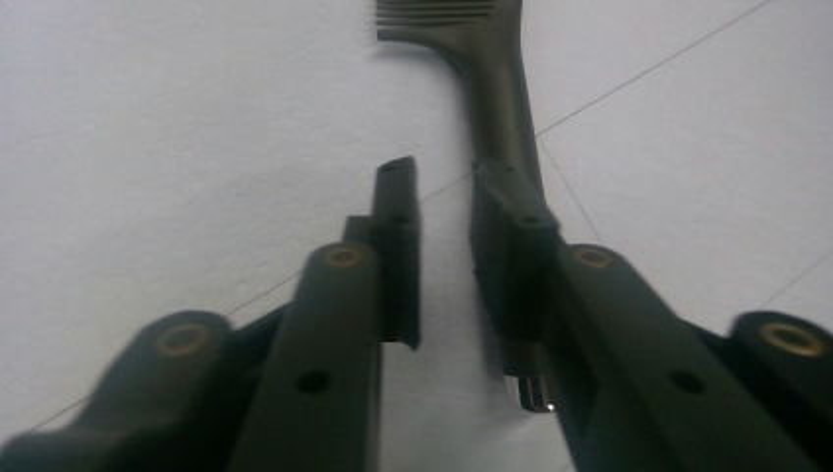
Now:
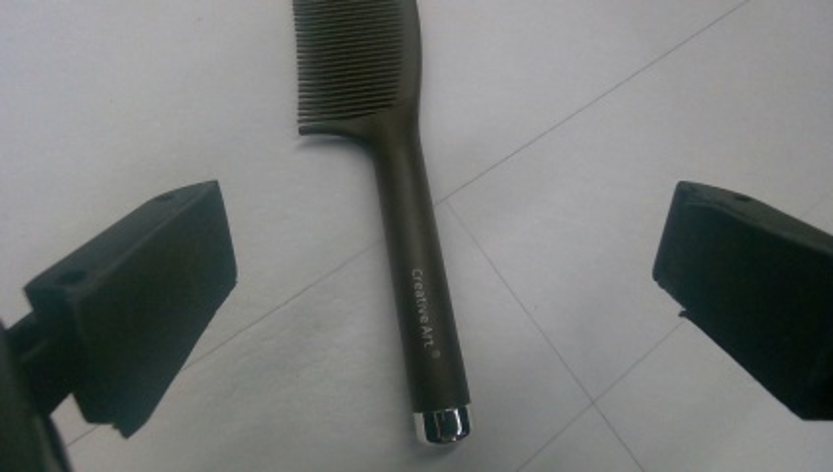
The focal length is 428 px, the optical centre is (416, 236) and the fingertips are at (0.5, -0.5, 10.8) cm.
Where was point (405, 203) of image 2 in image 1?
[506, 134]
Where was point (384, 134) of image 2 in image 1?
[480, 50]
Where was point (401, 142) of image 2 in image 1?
[502, 61]
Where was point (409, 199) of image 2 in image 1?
[510, 130]
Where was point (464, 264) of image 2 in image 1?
[556, 212]
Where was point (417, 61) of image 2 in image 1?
out of view
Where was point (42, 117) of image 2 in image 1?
out of view
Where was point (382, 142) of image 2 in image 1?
[478, 59]
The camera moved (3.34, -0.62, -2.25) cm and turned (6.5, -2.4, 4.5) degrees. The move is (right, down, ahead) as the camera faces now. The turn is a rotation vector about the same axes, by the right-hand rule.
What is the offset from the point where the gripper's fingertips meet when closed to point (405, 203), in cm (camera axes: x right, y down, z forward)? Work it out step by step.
Same point in image 1: (506, 134)
Lens distortion: small
With the camera's turn undone = (506, 134) rotated by (-6.5, 2.4, -4.5) degrees = (516, 176)
Parallax in x = 516 - 405 = 111 px
Pixels from centre = 516 - 416 = 100 px
Depth = (focal length · move right - pixels from centre · move ahead) / parallax = (428 · 3.34 - 100 · (-2.25)) / 111 = (1429.52 - (-225)) / 111 = 1654.52 / 111 = 14.9 cm
Right of the camera = (x - centre x) · depth / focal length = (405 - 416) · 14.9 / 428 = -0.4 cm
Down from the camera = (y - centre y) · depth / focal length = (203 - 236) · 14.9 / 428 = -1.1 cm
From the fingertips = (right, down, depth) - fingertips = (-0.4, -1.1, 14.9) - (0.5, -0.5, 10.8) = (-0.9, -0.6, 4.1) cm
Would closing now pinch that exact spot? no
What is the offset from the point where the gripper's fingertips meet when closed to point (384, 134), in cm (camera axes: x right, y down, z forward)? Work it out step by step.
Same point in image 1: (480, 50)
Lens distortion: small
With the camera's turn undone = (480, 50) rotated by (-6.5, 2.4, -4.5) degrees = (483, 99)
Parallax in x = 483 - 384 = 99 px
Pixels from centre = 483 - 416 = 67 px
Depth = (focal length · move right - pixels from centre · move ahead) / parallax = (428 · 3.34 - 67 · (-2.25)) / 99 = (1429.52 - (-150.75)) / 99 = 1580.27 / 99 = 16.0 cm
Right of the camera = (x - centre x) · depth / focal length = (384 - 416) · 16.0 / 428 = -1.2 cm
Down from the camera = (y - centre y) · depth / focal length = (134 - 236) · 16.0 / 428 = -3.8 cm
From the fingertips = (right, down, depth) - fingertips = (-1.2, -3.8, 16.0) - (0.5, -0.5, 10.8) = (-1.7, -3.3, 5.2) cm
Would closing now pinch that exact spot? no
